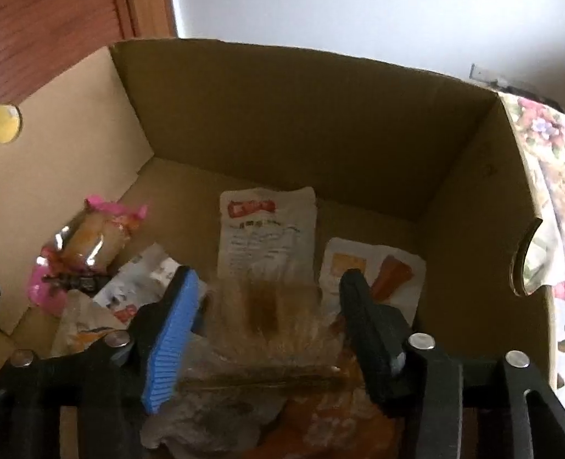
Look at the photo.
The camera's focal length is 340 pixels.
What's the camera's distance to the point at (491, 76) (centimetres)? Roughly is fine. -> Approx. 142 cm.
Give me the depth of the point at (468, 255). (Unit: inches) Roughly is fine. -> Approx. 6 in.
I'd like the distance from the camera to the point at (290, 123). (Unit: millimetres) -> Approx. 231 mm.
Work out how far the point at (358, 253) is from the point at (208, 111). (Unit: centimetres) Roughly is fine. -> Approx. 15 cm.
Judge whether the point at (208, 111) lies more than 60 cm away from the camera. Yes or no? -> No.
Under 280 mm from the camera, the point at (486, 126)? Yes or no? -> Yes.
